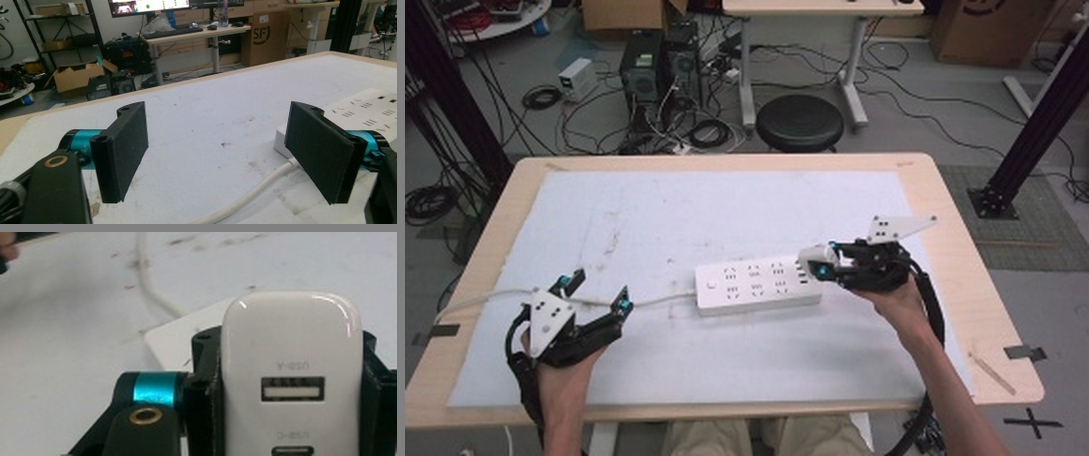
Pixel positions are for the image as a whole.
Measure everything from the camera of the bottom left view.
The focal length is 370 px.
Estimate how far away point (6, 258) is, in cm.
35.5
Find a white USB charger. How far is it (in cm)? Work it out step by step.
Position in the image: (289, 404)
Edges: (226, 408), (358, 408)
Size in the image = 358 − 226 = 132 px
Physical size ≈ 3.4 cm
Depth = focal length × physical size / size in the image = 370 × 3.4 / 132 = 9.5 cm
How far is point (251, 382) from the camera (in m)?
0.09
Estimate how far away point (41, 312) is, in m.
0.39
